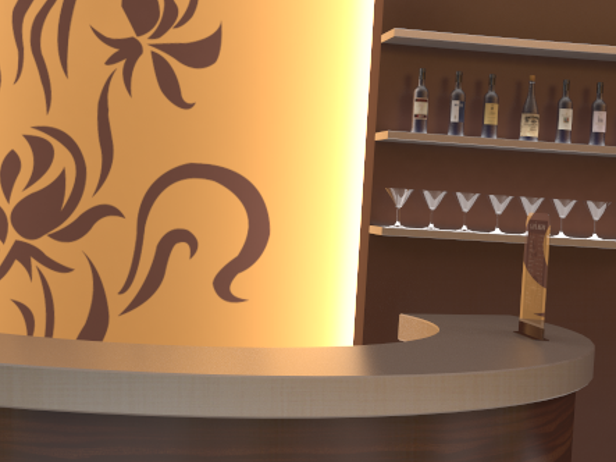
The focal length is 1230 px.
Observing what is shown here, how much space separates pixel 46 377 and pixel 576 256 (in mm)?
3474

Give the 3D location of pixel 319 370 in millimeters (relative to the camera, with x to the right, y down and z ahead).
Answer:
(27, 339, 2987)

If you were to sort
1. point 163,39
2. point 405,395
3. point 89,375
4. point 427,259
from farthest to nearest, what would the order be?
1. point 163,39
2. point 427,259
3. point 405,395
4. point 89,375

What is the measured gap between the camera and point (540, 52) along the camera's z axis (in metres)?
5.57

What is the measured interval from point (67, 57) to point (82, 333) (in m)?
1.33

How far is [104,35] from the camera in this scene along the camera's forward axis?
19.6 feet

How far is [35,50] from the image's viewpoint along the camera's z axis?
589 cm

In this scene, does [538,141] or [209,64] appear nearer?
[538,141]

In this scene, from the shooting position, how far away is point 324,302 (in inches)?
251

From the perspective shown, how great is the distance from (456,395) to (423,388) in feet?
0.37

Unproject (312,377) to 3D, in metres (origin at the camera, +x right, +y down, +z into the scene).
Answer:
(0.01, 0.34, 2.89)

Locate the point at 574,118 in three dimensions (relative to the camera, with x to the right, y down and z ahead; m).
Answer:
(1.25, -0.52, 5.72)

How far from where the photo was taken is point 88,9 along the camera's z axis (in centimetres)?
595

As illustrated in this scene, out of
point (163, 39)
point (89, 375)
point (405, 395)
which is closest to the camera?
point (89, 375)

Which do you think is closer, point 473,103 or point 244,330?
point 473,103

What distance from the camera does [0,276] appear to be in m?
5.88

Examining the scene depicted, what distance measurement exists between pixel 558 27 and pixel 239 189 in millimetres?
1754

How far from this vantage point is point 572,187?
5.73 metres

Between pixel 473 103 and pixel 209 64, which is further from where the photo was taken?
pixel 209 64

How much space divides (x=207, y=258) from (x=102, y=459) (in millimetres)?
3350

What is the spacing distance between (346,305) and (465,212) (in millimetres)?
1102

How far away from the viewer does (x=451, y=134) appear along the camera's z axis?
5508 mm

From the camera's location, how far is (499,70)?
5.68 metres
